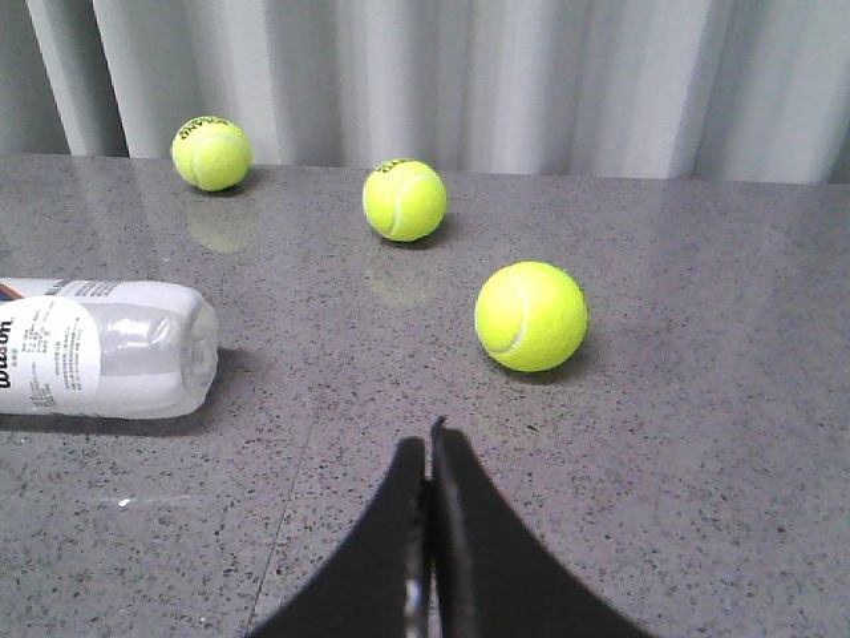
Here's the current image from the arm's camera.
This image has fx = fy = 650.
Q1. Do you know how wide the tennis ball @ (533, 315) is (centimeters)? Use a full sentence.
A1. The tennis ball @ (533, 315) measures 6.6 centimeters across.

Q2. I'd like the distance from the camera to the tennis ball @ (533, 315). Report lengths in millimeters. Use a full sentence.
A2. From where the picture was taken, the tennis ball @ (533, 315) is about 368 millimeters away.

